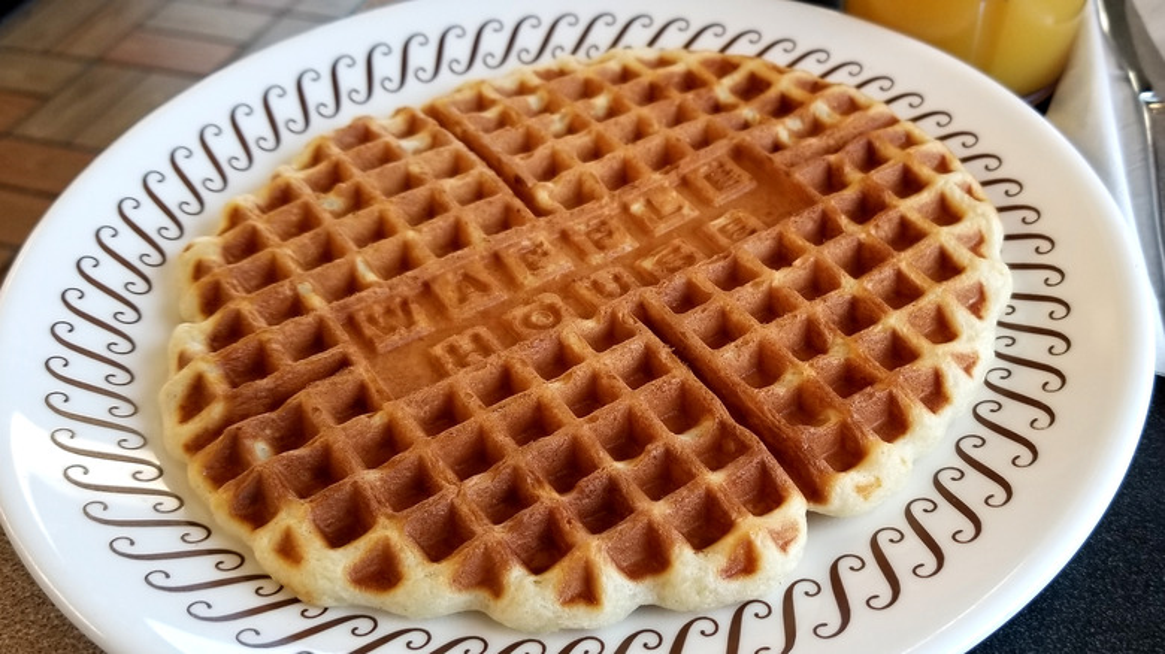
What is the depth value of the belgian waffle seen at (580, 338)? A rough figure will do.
about 34 centimeters
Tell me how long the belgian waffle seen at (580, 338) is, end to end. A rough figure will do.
about 18 centimeters
